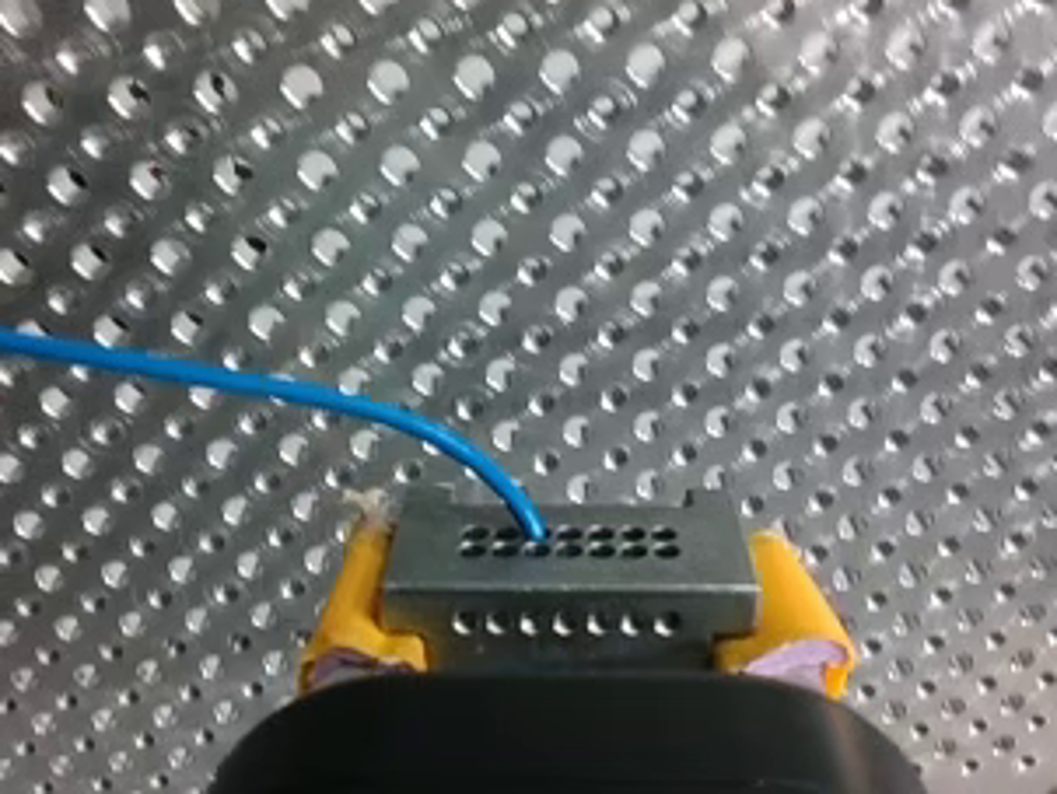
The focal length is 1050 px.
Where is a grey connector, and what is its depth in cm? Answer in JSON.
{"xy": [565, 564], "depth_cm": 13.0}
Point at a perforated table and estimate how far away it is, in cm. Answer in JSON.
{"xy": [859, 218], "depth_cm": 26.7}
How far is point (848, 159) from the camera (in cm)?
25.9
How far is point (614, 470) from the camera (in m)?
0.30
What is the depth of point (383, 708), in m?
0.09
